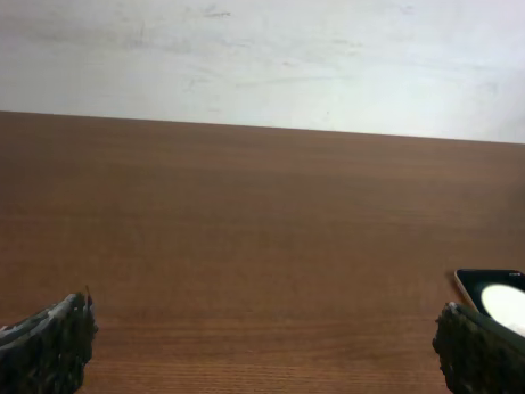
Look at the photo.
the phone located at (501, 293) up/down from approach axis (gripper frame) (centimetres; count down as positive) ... 15.9
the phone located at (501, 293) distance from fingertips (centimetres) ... 32.2
